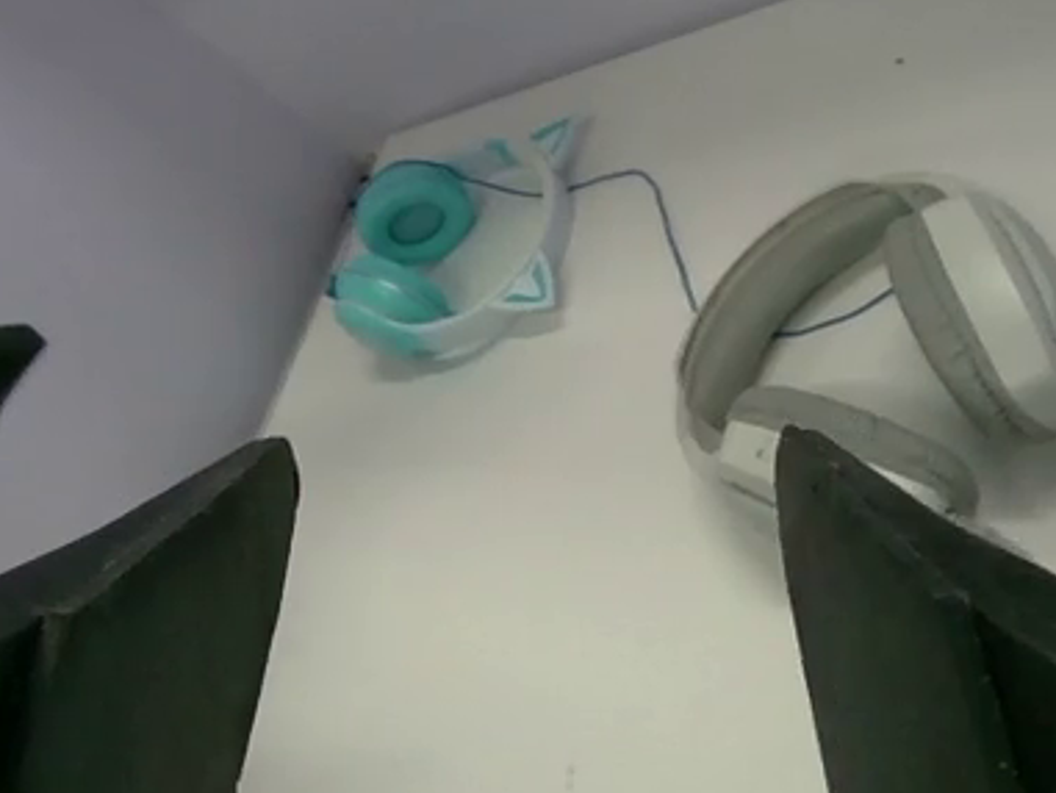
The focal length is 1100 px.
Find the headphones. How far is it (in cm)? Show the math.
Location: (417, 214)
Edge pixels: (333, 284), (569, 223)
Apparent size = sqrt((569 - 333)^2 + (284 - 223)^2) = 244 px
True size ≈ 17.6 cm
Depth = focal length * true size / apparent size = 1100 * 17.6 / 244 = 79.3 cm
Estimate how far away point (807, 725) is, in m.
0.474
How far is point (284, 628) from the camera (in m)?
0.758
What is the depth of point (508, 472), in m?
0.685
